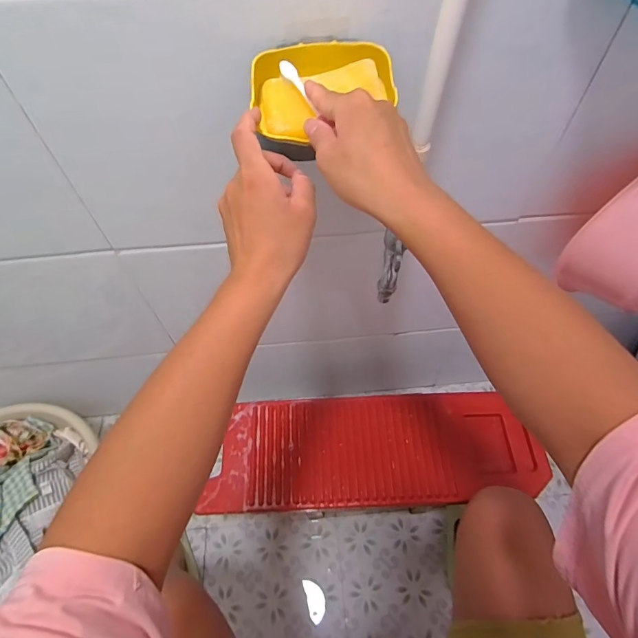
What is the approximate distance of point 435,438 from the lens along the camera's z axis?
0.744m

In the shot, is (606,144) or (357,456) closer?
(606,144)

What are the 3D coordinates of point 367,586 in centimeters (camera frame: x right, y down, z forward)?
(10.6, 58.3, 85.2)

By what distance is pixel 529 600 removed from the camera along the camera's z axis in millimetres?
425

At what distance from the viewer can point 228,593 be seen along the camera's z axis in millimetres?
858

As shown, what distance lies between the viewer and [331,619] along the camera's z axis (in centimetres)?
82.3

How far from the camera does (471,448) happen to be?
737mm

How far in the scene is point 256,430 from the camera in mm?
762

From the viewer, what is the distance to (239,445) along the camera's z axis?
751mm

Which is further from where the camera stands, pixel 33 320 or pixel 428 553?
pixel 33 320

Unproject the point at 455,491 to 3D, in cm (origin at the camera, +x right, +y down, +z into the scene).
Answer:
(24.2, 30.6, 69.2)

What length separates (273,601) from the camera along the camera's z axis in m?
0.852

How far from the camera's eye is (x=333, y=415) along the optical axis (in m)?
0.768

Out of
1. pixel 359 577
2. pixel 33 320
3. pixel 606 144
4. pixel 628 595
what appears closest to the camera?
pixel 628 595

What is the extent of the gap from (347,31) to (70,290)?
3.124 ft

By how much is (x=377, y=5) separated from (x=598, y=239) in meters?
0.398

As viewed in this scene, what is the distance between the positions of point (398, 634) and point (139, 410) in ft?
2.834

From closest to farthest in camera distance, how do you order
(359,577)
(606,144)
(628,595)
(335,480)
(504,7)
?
(628,595)
(504,7)
(606,144)
(335,480)
(359,577)

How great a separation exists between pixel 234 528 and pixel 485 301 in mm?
900

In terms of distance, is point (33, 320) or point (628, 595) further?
point (33, 320)

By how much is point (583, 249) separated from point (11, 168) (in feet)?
4.929

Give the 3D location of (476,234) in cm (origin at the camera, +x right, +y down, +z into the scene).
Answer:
(10.3, -5.6, 25.5)

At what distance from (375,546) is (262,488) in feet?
1.185
